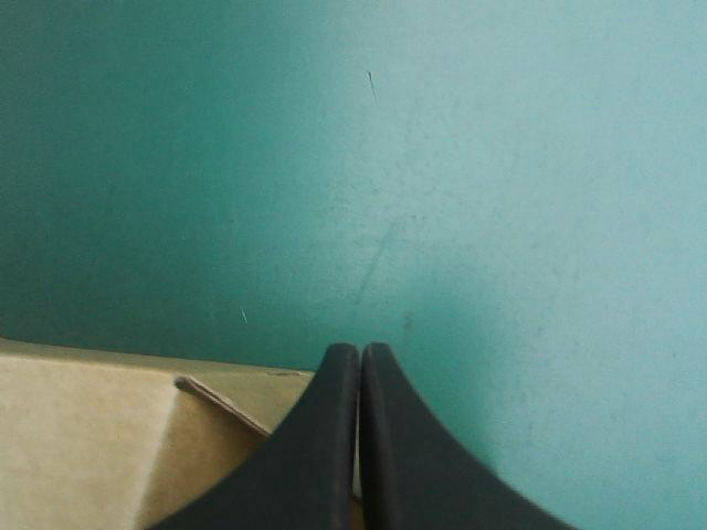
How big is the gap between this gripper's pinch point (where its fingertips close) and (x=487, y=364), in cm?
18.9

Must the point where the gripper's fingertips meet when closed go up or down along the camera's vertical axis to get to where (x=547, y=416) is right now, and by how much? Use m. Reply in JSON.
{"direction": "down", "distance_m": 0.060}

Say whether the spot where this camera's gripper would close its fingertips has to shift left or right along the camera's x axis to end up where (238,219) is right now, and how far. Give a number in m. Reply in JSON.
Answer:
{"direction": "left", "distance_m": 0.069}

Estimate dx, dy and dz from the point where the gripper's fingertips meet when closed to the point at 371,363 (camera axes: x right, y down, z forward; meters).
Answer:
(0.002, -0.008, -0.016)

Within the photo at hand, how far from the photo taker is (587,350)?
28.6cm

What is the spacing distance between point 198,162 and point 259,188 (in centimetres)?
4.2

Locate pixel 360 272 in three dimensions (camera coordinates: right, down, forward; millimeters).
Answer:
(5, 19, 310)

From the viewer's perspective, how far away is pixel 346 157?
31.8cm

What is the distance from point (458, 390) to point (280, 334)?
0.104 metres

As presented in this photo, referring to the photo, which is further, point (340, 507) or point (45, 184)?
point (45, 184)

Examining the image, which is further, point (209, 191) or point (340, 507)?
point (209, 191)

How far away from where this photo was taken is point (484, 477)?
7.2 cm

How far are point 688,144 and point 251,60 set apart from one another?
9.79 inches

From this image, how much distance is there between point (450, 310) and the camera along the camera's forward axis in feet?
0.982

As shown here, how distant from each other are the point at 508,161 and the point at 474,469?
0.823ft

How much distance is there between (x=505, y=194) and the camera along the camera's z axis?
0.988 feet

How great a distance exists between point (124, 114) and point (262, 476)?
0.320 metres

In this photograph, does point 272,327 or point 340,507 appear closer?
point 340,507

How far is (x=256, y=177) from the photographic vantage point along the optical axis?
324 mm

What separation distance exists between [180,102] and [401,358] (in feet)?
0.668

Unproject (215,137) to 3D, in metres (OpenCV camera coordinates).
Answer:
(-0.083, -0.062, 0.331)

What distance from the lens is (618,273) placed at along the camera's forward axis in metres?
0.287

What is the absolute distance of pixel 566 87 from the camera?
0.991 ft

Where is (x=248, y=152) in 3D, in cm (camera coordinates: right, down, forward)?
(-6.2, -5.2, 32.7)

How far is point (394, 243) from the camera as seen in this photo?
308mm
